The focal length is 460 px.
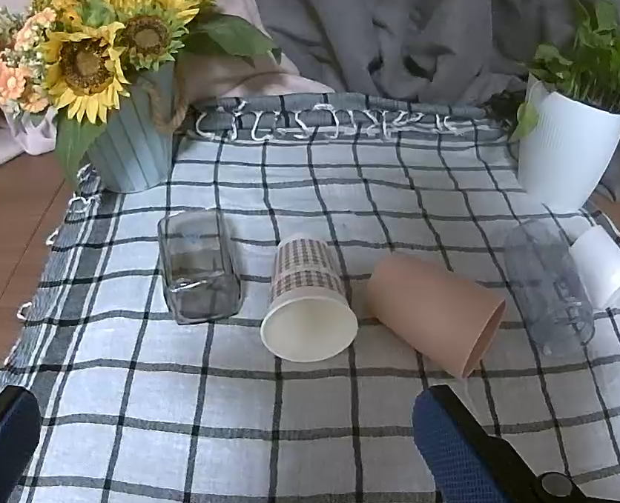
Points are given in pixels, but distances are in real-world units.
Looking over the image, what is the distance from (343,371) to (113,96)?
311 mm

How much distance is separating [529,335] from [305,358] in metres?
0.217

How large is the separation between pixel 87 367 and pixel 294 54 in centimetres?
52.8

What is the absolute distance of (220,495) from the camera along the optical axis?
0.279m

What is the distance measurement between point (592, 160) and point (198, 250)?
474mm

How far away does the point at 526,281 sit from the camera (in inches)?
17.51

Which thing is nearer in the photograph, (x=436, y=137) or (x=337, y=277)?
(x=337, y=277)

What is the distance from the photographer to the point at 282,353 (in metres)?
0.362

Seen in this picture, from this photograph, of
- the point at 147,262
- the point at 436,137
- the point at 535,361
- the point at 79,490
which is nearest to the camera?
the point at 79,490

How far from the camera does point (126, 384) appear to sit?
0.338 m

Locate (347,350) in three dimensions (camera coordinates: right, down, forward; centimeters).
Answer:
(3.3, 8.2, 37.8)

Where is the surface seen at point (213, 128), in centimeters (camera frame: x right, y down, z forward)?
(-13.3, -17.7, 62.4)

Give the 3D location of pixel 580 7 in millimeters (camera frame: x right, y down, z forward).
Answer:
(342, -287, 422)

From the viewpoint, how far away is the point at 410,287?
1.171 ft

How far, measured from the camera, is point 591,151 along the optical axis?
1.542 ft

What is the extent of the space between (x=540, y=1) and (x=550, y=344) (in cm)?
46.2

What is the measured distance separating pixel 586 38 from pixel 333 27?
0.324m

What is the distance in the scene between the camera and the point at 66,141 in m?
0.404

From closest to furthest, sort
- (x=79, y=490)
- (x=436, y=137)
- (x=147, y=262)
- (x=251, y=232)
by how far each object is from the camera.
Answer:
(x=79, y=490) < (x=147, y=262) < (x=251, y=232) < (x=436, y=137)

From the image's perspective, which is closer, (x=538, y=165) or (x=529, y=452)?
(x=529, y=452)

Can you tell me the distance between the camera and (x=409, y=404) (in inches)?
13.47

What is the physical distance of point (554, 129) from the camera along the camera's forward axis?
477mm

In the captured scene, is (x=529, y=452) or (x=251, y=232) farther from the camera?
(x=251, y=232)
